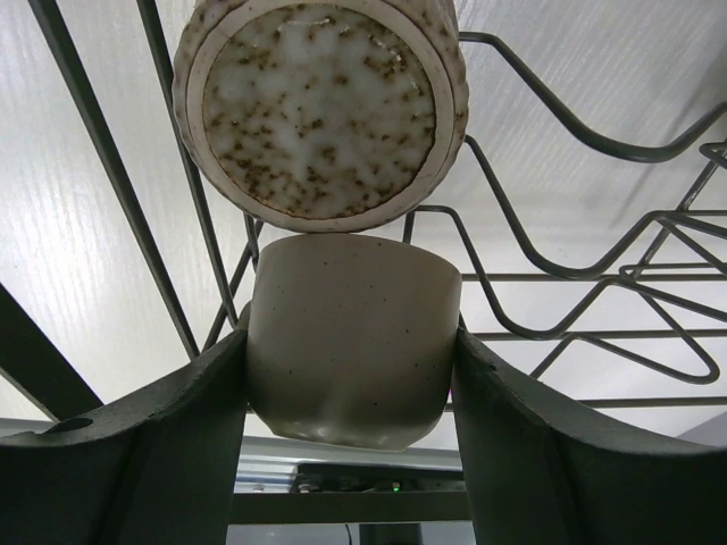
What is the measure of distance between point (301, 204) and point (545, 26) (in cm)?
10.2

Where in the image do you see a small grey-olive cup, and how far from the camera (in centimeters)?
[353, 376], 10.9 centimeters

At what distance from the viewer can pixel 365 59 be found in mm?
89

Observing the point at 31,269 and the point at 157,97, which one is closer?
the point at 157,97

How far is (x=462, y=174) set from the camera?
18.5 centimetres

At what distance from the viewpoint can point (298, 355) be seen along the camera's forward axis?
0.111 metres

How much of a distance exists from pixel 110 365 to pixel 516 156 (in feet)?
0.893

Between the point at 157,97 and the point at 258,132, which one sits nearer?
the point at 258,132

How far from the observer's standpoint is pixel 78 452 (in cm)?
5.2

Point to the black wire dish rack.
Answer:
[568,274]

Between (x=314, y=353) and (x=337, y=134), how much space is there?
0.171 ft

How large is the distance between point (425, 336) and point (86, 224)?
0.545 ft

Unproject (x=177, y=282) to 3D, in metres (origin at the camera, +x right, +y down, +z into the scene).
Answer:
(-0.096, 0.003, 0.229)

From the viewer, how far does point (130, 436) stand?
0.214 feet

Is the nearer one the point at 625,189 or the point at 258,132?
the point at 258,132

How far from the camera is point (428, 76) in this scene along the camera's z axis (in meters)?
0.091

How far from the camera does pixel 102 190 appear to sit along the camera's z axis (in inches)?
7.22

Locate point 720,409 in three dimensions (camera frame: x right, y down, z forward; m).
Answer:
(0.316, 0.118, 0.389)

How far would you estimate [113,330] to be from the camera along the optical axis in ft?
0.846
